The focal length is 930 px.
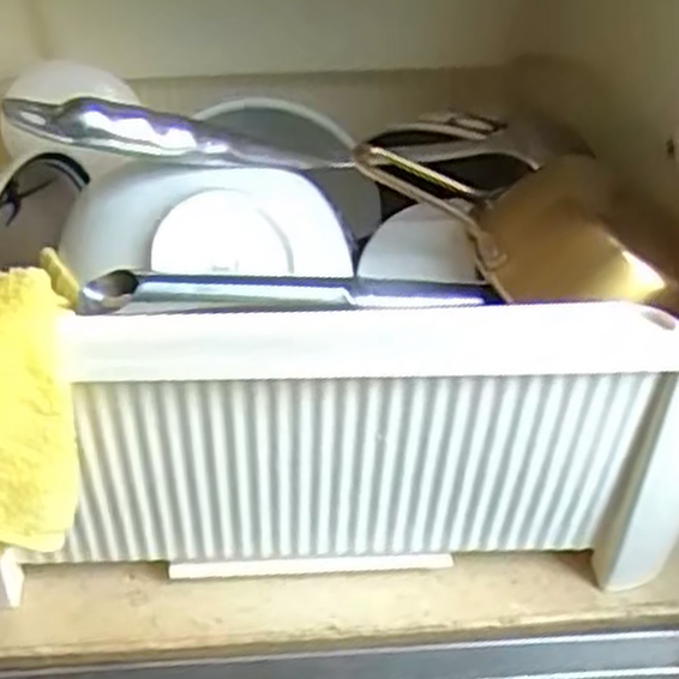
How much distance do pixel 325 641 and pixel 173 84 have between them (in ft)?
1.14

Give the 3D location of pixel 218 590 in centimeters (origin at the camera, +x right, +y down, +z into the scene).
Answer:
(-6.4, 13.3, 48.7)

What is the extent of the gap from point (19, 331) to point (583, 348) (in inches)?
8.84

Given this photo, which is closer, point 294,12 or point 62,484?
point 62,484

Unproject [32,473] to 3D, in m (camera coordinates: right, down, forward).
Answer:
(-0.124, 0.054, 0.368)

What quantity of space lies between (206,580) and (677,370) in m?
0.26

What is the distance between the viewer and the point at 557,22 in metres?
0.54

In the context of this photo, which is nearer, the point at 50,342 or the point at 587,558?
the point at 50,342

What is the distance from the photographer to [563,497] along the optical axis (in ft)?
1.50

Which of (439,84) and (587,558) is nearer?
(587,558)

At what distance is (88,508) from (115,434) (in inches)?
2.51

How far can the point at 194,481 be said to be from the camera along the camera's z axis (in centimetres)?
43.0

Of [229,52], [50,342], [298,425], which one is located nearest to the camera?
[50,342]

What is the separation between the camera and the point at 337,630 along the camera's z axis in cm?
47.5

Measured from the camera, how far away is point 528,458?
0.44 m

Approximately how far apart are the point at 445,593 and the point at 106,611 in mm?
178

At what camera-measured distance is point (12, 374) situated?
1.153 feet

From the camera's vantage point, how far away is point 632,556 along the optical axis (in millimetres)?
484

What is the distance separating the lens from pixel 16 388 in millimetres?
352

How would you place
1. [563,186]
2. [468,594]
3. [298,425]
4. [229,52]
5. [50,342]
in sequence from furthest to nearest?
[229,52] → [468,594] → [563,186] → [298,425] → [50,342]

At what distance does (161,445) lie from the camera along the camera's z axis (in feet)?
1.34

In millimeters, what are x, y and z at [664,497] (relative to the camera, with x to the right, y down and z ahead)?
(156, 76, 460)

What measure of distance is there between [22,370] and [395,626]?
237 millimetres
